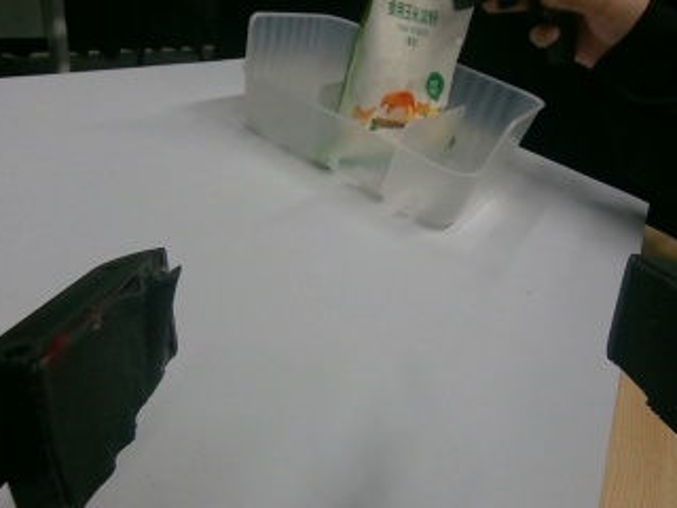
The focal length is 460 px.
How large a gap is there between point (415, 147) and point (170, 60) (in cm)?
240.5

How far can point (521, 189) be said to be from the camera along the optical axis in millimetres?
456

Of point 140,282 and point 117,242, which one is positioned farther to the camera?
point 117,242

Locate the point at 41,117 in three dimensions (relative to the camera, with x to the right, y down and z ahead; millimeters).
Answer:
(-220, -101, 341)

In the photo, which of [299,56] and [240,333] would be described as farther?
[299,56]

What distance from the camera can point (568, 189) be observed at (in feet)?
1.607

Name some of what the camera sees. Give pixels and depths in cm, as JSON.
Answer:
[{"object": "divided bin", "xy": [451, 180], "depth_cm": 31.9}, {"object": "pouch", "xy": [398, 64], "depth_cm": 35.5}]

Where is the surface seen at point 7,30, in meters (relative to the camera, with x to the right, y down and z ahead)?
(-1.088, -0.734, 1.512)

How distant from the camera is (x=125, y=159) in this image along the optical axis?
1.058 ft

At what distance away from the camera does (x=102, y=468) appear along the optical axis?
7.1 centimetres

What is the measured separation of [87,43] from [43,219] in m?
2.407

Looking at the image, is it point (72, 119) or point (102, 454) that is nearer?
point (102, 454)

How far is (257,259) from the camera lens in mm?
270

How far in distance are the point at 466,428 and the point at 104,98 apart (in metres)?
0.383

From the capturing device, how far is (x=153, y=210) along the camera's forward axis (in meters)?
0.283

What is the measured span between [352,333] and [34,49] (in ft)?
7.570

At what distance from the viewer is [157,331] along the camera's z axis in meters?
0.084

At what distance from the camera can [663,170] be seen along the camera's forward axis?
411mm
